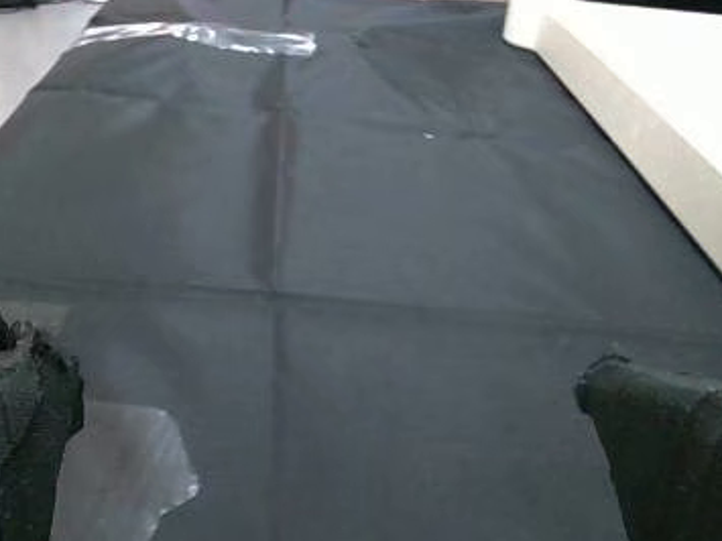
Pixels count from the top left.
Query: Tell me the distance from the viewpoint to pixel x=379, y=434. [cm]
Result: Around 24.5 cm.
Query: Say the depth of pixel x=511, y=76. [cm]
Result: About 60.0 cm from the camera.
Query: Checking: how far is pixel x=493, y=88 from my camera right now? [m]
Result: About 0.567 m from the camera.
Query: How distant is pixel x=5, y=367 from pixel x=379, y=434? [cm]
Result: Roughly 17.2 cm.
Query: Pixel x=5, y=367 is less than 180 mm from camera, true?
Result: Yes.
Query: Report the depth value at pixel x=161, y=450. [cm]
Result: It's 22.8 cm away.
